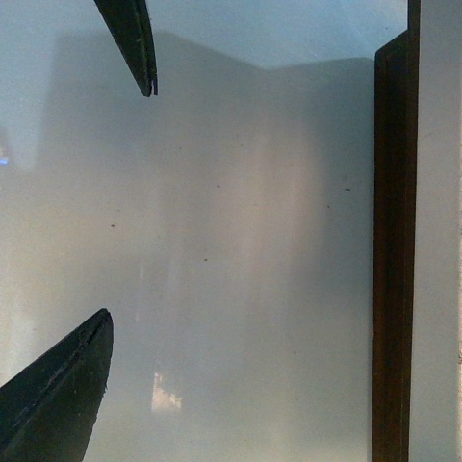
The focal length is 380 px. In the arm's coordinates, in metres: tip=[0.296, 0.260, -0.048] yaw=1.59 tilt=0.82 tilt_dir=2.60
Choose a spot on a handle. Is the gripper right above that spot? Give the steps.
Handle: pixel (444, 242)
Spot straight below the gripper: (132, 303)
Gap right in the picture: about 0.019 m
Gap up in the picture: about 0.019 m
Picture right, in the arm's axes = (cos(yaw), sin(yaw)) = (cos(1.59), sin(1.59)) = (-0.019, 1.000)
Picture up, in the arm's axes = (-sin(yaw), cos(yaw)) = (-1.000, -0.019)
Move = gap right * picture right + gap up * picture up = 0.019 * (-0.019, 1.000) + 0.019 * (-1.000, -0.019) = (-0.019, 0.019) m
Target = tip + move = (0.296, 0.260) + (-0.019, 0.019) = (0.277, 0.279) m
Distance to move = sqrt((-0.019)^2 + 0.019^2) = 0.027 m
Lined up (within 0.02 m)? 0.027 >= 0.02, so no
